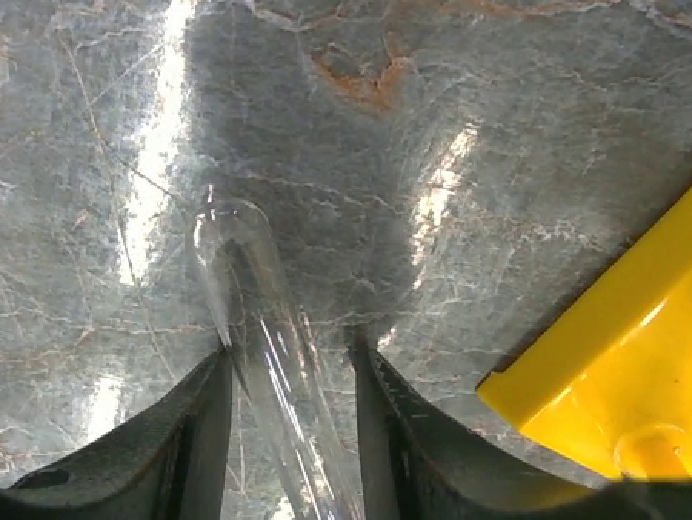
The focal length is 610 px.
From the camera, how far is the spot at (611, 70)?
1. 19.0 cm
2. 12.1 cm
2
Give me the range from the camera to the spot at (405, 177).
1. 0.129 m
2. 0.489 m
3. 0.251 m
1
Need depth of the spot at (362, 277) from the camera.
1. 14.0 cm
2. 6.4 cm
1
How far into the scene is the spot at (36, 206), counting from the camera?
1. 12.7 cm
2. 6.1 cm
1
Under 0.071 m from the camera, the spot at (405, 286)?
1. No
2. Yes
1
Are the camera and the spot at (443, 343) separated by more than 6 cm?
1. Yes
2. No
1
